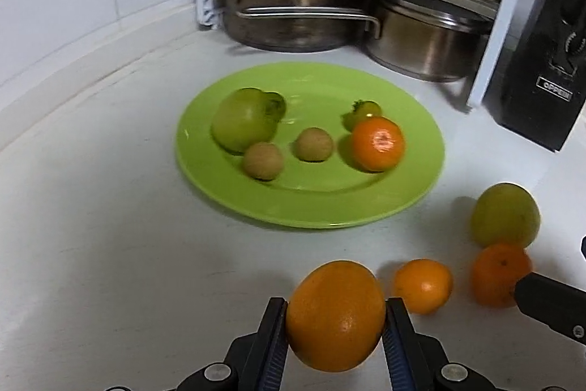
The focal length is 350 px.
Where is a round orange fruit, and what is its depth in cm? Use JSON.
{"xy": [337, 310], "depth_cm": 9.9}
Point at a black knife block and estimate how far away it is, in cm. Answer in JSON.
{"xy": [544, 90], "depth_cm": 30.7}
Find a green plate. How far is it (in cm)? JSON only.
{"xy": [328, 193], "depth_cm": 24.1}
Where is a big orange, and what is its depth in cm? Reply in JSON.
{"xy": [501, 264], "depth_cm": 18.8}
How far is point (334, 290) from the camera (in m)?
0.10
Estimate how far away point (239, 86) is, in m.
0.31
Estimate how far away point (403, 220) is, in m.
0.24
